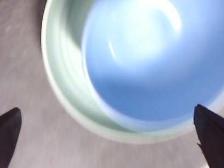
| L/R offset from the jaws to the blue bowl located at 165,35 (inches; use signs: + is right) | 2 |
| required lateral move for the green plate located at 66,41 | left |
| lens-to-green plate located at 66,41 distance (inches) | 9 |
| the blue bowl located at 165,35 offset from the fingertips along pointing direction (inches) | 5 |
